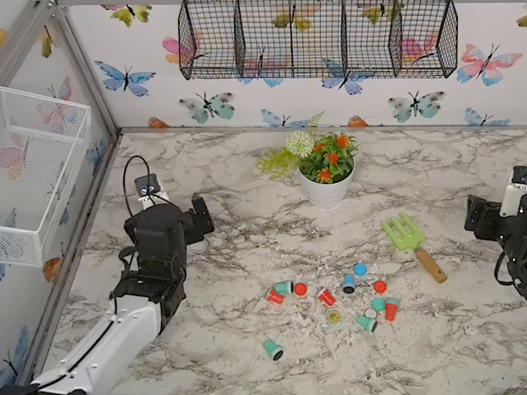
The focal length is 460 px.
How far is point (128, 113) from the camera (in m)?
1.242
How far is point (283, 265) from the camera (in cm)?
98.2
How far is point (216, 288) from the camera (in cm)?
95.0
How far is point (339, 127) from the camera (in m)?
1.269
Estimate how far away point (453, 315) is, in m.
0.911
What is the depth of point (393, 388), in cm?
82.5
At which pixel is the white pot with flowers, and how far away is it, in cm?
(324, 162), 97.2 cm
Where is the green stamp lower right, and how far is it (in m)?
(369, 325), 0.876 m
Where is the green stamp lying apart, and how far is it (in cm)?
(273, 350), 84.8 cm
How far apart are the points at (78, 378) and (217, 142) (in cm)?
80.8
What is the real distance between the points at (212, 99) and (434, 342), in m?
0.785
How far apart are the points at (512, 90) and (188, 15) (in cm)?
80.7
